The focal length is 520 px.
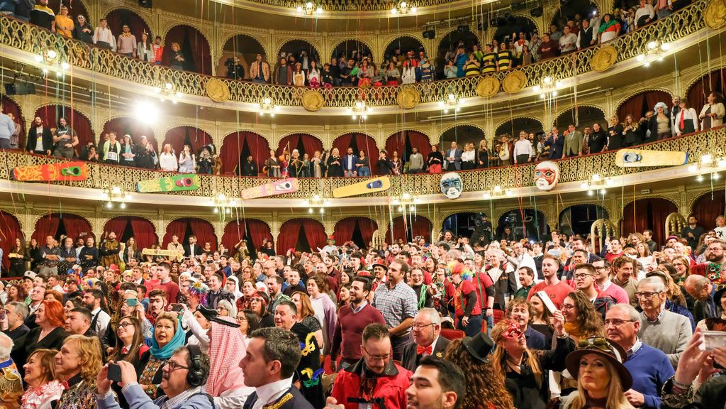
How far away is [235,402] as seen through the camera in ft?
11.4

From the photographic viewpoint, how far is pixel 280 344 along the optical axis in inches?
104

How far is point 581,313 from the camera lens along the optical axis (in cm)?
348

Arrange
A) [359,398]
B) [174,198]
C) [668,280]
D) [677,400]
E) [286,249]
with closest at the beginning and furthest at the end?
[677,400] → [359,398] → [668,280] → [174,198] → [286,249]

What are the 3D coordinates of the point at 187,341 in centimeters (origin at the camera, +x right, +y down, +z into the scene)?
(-161, 126, 482)

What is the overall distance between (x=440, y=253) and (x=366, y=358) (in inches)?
315

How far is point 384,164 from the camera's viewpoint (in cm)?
1925

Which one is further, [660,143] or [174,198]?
[174,198]

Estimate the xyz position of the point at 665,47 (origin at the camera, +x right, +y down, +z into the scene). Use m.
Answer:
(7.98, -4.12, 13.84)

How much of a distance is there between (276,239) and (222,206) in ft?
10.2

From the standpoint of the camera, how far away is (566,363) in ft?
8.51

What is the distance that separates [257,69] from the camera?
19.5 m

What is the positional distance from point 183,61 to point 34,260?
8466 mm

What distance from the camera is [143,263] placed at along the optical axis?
12.2 m

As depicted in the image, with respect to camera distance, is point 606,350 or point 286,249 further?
point 286,249

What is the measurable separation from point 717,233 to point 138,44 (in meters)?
17.1

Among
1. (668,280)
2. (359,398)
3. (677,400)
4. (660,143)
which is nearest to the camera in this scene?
(677,400)

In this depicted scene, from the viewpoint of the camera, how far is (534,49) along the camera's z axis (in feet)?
60.1

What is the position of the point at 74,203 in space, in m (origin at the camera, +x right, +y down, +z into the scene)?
(-9.00, -0.03, 16.38)

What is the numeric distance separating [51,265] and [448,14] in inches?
633

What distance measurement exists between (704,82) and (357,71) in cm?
1136

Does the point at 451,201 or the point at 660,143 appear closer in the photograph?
the point at 660,143

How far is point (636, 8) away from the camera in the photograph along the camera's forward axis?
602 inches
